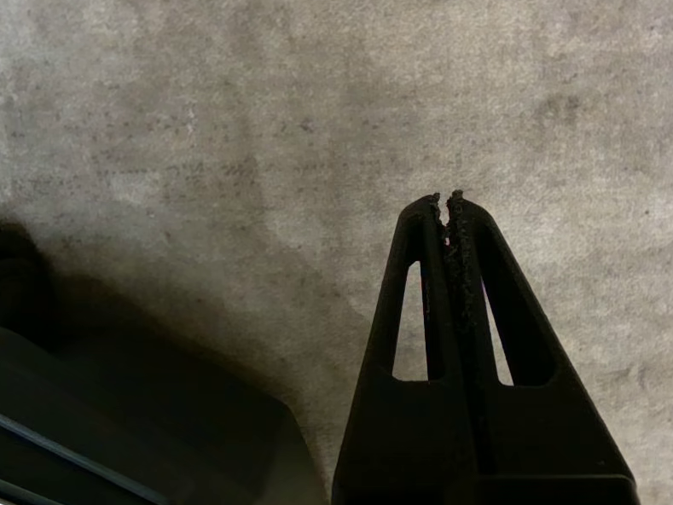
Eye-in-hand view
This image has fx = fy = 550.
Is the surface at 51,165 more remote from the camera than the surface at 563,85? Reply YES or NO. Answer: YES
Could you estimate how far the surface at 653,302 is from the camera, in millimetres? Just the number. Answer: 445
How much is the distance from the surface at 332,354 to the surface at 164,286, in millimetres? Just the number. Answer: 152
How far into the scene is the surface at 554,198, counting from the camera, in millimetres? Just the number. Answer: 416
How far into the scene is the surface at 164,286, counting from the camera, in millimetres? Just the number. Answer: 479
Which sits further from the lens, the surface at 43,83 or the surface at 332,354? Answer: surface at 332,354
